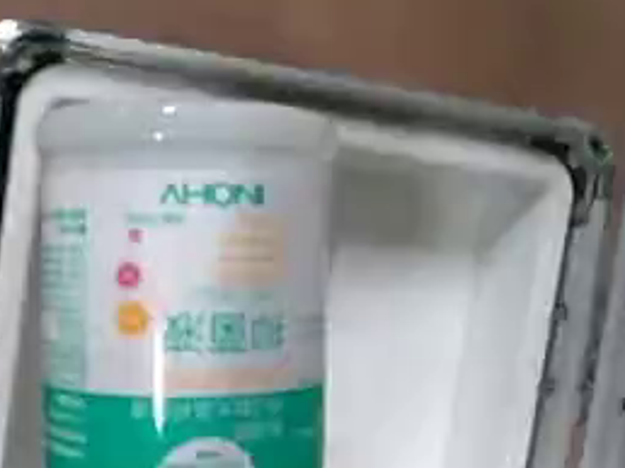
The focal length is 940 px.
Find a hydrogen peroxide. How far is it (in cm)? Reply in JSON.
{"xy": [182, 362], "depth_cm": 12.8}
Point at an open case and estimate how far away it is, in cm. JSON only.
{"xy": [432, 347], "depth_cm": 28.1}
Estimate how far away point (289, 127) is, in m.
0.131
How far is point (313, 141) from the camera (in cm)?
13.5
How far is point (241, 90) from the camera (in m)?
0.227
